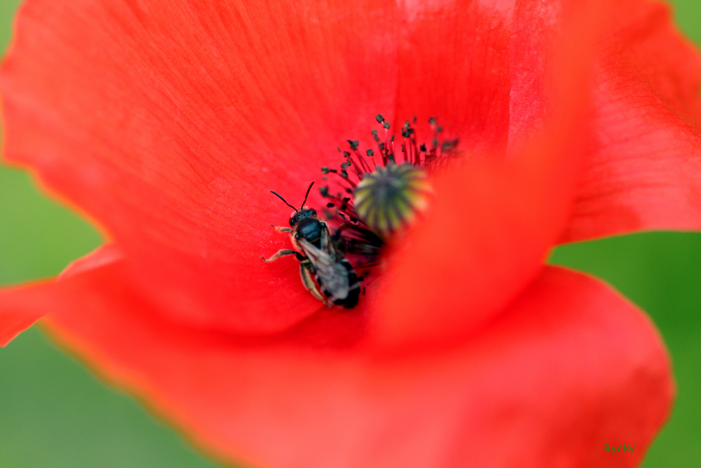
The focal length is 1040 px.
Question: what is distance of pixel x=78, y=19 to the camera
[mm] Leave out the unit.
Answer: 87

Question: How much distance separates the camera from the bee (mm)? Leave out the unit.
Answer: 90

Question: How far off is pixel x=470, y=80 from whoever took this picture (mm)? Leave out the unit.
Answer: 101

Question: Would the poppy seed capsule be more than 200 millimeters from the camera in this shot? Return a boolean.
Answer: false

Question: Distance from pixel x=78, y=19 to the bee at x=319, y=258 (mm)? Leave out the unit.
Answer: 29

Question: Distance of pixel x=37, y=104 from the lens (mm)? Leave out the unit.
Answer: 83

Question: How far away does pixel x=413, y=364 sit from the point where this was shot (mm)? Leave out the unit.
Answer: 72

